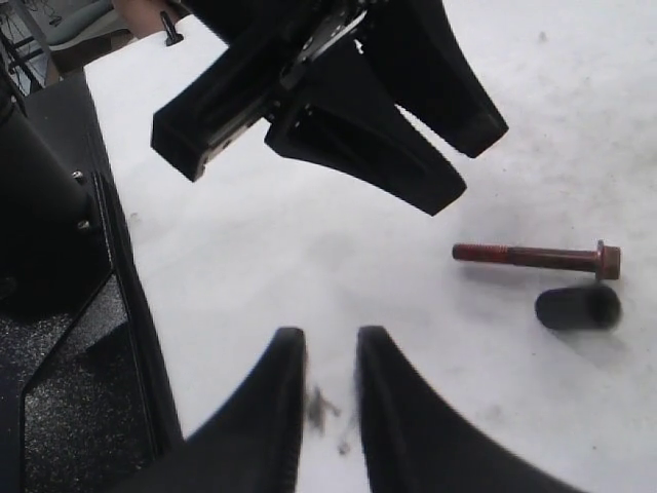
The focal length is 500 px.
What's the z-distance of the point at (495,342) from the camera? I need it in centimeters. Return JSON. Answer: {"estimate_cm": 23.4}
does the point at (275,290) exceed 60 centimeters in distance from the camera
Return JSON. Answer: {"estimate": false}
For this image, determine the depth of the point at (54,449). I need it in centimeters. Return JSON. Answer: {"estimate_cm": 24.9}
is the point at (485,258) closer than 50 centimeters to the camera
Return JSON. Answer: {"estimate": true}
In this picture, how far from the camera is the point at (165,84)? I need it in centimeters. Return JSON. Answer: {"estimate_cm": 52.2}
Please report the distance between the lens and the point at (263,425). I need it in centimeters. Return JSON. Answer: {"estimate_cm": 7.6}
